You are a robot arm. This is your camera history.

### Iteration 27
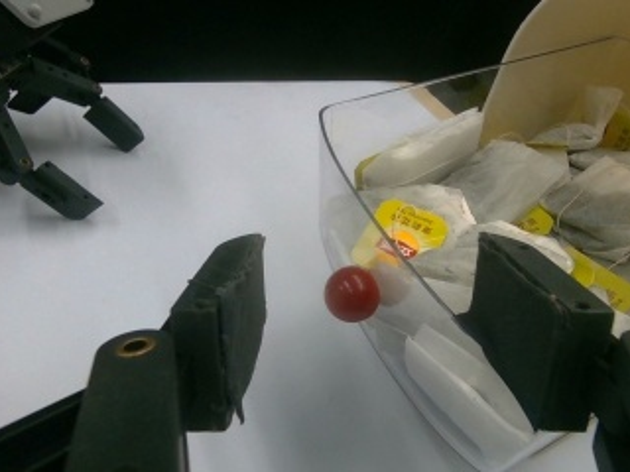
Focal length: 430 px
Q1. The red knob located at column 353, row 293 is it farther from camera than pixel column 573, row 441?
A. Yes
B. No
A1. B. No

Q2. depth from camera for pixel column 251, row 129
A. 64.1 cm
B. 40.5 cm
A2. B. 40.5 cm


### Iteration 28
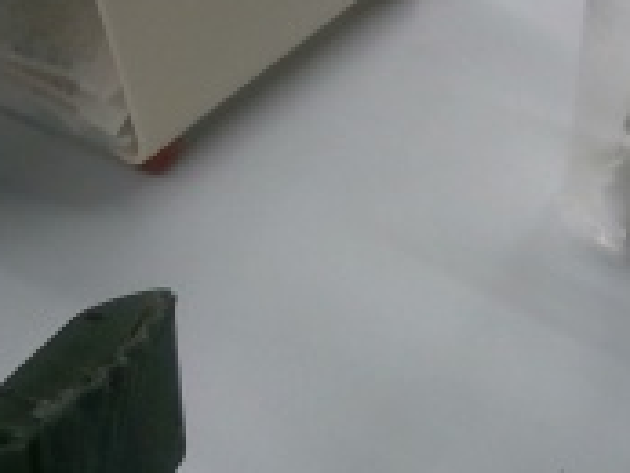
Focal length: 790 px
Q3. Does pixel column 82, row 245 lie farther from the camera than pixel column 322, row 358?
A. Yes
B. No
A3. A. Yes

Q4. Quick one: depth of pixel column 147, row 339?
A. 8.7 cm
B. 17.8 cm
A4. A. 8.7 cm

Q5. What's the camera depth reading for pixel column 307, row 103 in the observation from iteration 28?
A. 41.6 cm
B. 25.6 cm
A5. B. 25.6 cm


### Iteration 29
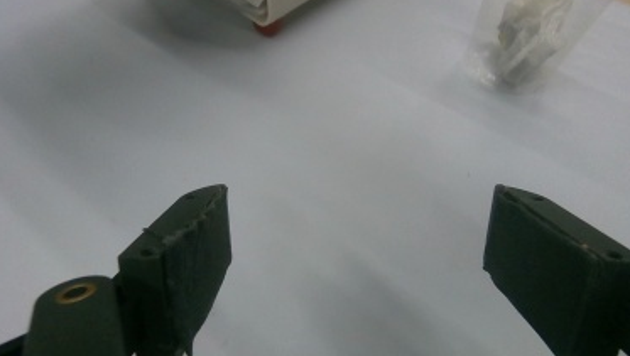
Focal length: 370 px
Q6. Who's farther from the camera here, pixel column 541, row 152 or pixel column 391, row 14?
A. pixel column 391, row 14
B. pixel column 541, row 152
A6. A. pixel column 391, row 14

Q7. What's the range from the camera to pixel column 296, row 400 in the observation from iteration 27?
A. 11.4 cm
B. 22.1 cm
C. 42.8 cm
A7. B. 22.1 cm

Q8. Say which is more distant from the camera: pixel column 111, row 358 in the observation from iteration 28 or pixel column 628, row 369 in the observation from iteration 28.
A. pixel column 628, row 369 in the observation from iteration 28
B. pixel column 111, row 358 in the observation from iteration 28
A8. A. pixel column 628, row 369 in the observation from iteration 28

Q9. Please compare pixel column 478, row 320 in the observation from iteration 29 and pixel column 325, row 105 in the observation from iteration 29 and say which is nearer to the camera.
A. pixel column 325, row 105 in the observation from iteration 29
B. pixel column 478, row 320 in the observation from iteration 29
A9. B. pixel column 478, row 320 in the observation from iteration 29

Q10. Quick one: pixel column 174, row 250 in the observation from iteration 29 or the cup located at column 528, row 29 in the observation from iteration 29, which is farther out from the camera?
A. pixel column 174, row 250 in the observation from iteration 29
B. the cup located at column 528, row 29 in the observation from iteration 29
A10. B. the cup located at column 528, row 29 in the observation from iteration 29

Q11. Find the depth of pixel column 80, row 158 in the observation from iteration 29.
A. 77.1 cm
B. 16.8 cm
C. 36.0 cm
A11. B. 16.8 cm

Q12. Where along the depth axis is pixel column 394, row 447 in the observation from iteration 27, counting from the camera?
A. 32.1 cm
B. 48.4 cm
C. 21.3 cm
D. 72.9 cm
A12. C. 21.3 cm

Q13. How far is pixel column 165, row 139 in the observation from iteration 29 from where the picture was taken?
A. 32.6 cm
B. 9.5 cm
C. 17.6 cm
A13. C. 17.6 cm

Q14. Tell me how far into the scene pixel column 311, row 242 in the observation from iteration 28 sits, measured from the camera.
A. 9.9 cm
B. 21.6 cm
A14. B. 21.6 cm

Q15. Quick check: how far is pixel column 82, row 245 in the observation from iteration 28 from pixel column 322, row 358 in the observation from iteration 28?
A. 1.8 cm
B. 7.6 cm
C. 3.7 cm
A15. B. 7.6 cm

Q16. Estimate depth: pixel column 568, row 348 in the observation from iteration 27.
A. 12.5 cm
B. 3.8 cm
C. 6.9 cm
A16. C. 6.9 cm

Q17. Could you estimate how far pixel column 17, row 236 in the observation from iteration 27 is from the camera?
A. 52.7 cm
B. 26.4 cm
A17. B. 26.4 cm

